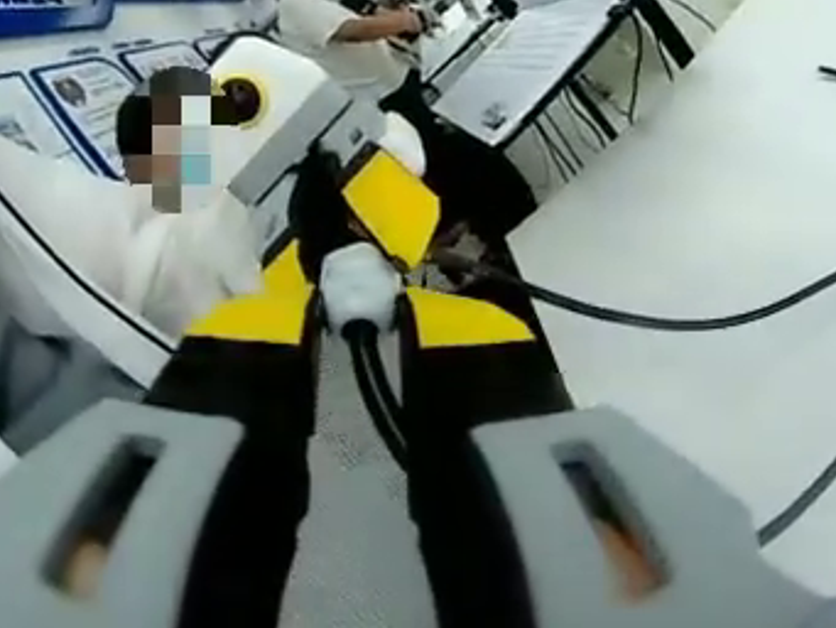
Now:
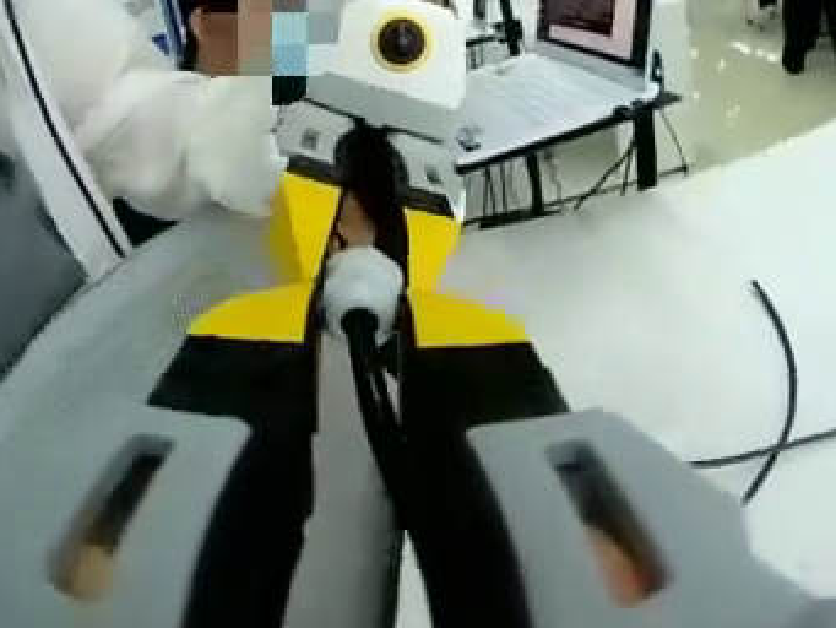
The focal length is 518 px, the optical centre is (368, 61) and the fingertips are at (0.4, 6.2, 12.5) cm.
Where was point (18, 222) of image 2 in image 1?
[84, 382]
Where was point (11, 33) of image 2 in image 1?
[29, 237]
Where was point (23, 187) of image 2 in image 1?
[82, 356]
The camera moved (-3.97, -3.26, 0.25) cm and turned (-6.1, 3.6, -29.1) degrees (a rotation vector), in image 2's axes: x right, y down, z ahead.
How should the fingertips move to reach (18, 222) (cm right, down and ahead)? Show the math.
Match in image 1: (84, 382)
Lens distortion: large, but it has little effect on this depth
Corrected for the turn = (84, 382) rotated by (6.1, -3.6, 29.1) degrees = (-54, 142)
Disparity in y = 142 − 222 = -80 px
Pixels from centre = 142 − 61 = 81 px
Depth = (focal length × move down − pixels from centre × move ahead) / disparity = (518 × (-3.26) − 81 × 0.25) / (-80) = (-1688.68 − 20.25) / (-80) = -1708.93 / (-80) = 21.4 cm
Right of the camera ≈ -18.1 cm
Down from the camera ≈ 8.3 cm
Offset = (right, down, depth) − fingertips = (-18.1, 8.3, 21.4) − (0.4, 6.2, 12.5) = (-18.5, 2.1, 8.9) cm
Between the fingers? no
